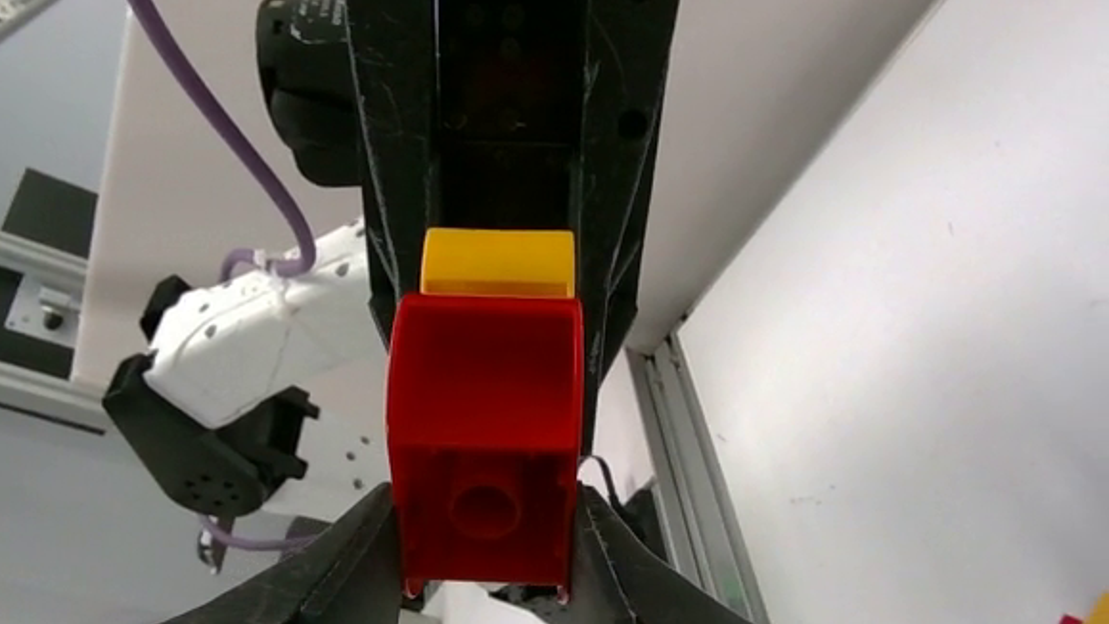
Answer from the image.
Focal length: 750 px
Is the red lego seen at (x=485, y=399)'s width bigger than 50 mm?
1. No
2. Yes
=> 1. No
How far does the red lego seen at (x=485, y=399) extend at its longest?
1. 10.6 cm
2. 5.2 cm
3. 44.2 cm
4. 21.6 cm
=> 2. 5.2 cm
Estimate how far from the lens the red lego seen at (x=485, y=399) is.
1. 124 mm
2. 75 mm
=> 1. 124 mm
